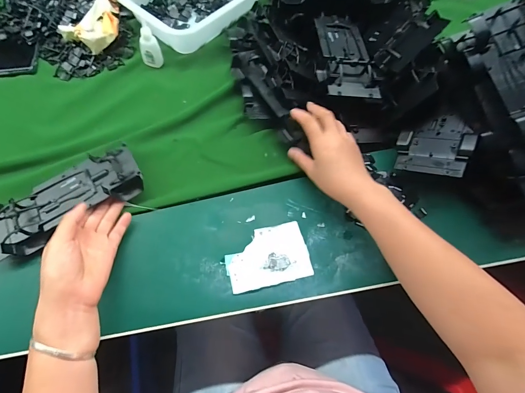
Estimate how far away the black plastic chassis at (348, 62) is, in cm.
38.8
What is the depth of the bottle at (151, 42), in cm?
45.4
